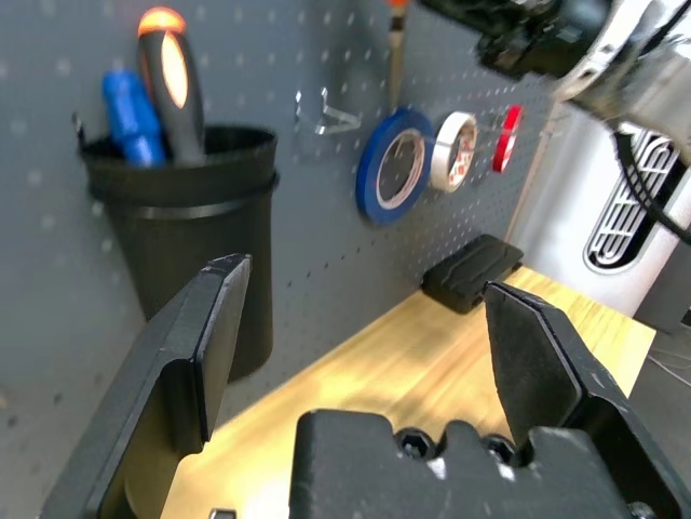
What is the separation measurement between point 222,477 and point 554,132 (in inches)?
35.63

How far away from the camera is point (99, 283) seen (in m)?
0.264

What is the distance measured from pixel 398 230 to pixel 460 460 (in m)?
0.457

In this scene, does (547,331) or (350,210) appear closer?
(547,331)

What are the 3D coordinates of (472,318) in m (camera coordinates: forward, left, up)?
(0.597, -0.186, -0.082)

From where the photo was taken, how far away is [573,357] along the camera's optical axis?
8.7 centimetres

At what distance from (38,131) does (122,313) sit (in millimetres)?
124

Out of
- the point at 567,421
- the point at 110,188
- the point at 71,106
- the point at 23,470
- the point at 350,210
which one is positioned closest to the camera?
the point at 567,421

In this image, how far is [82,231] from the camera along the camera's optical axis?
0.243 metres

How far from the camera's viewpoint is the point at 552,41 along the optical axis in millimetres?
237

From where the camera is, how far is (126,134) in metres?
0.200

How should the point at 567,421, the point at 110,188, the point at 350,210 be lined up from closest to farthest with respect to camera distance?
1. the point at 567,421
2. the point at 110,188
3. the point at 350,210

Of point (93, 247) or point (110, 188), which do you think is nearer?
point (110, 188)

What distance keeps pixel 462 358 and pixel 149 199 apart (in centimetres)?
44.9

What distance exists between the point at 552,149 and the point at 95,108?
3.083 feet

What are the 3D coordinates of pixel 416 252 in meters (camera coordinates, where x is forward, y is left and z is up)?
(0.570, -0.102, 0.010)

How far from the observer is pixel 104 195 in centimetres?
17.7

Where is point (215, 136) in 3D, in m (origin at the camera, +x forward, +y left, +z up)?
(0.233, 0.068, 0.067)

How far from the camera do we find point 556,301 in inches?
25.81

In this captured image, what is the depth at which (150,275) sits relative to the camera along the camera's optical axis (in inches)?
7.62

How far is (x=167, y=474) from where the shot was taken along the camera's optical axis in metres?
0.078

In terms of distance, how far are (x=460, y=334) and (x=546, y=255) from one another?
538mm

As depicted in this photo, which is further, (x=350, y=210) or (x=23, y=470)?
(x=350, y=210)
